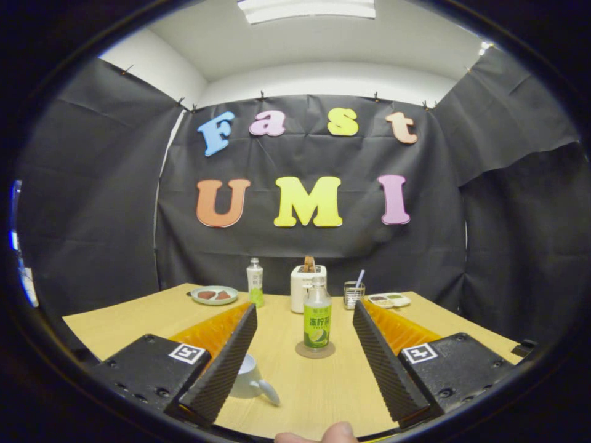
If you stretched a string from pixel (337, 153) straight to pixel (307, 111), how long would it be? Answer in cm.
Somewhere around 40.7 cm.
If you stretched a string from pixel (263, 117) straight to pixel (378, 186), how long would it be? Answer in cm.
Somewhere around 86.8 cm.
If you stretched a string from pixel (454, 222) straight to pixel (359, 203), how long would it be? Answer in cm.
Somewhere around 54.9 cm.
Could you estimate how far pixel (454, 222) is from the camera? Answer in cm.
79.6 cm from the camera.
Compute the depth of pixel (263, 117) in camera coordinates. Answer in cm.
110.1 cm from the camera.
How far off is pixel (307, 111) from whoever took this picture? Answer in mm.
I'd say 1076 mm.
